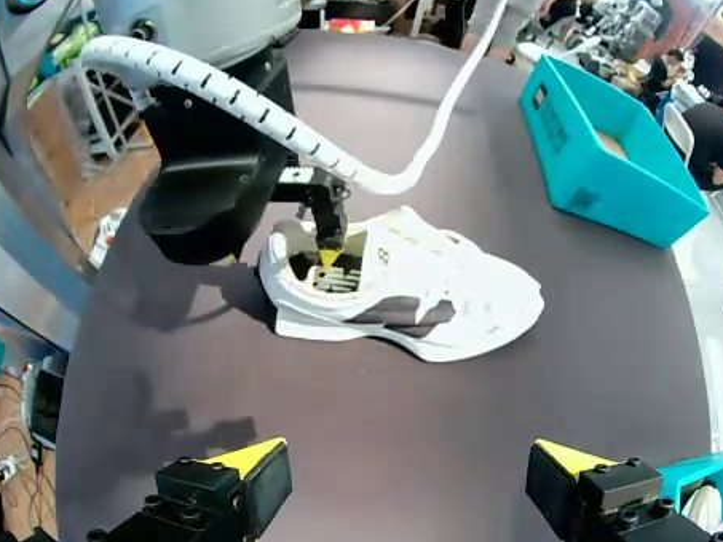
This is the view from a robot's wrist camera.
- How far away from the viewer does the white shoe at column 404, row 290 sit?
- around 273 mm
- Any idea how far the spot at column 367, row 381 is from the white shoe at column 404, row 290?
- around 107 mm
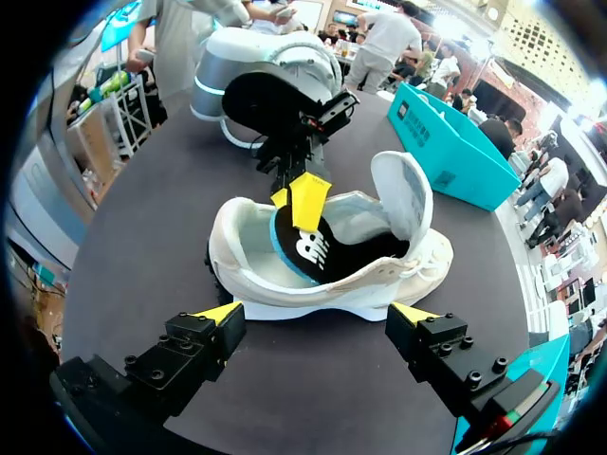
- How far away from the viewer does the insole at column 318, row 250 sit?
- around 145 mm
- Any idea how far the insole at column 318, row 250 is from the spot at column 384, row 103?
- around 784 mm
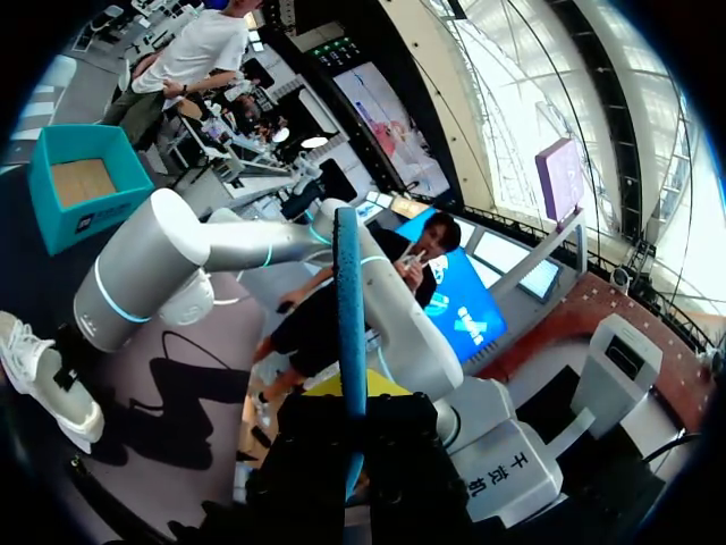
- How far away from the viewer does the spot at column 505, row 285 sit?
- around 1708 mm
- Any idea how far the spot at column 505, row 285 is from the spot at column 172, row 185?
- around 2966 mm
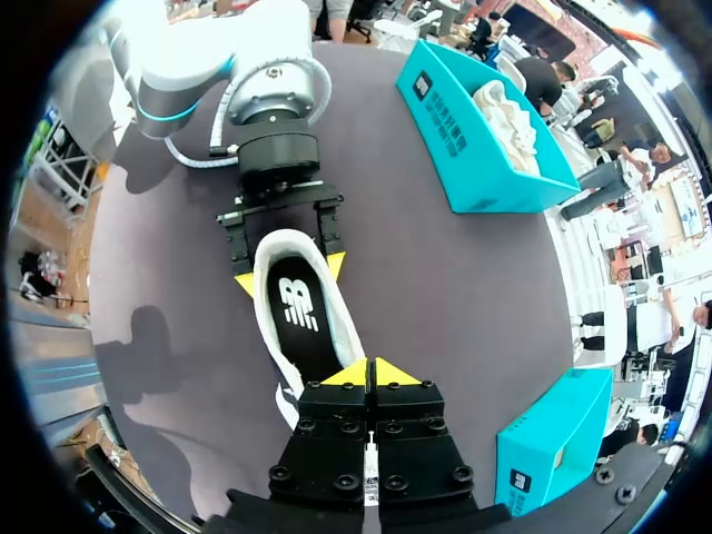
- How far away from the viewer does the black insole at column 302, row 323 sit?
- around 229 mm
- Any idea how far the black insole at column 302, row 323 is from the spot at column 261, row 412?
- around 133 mm
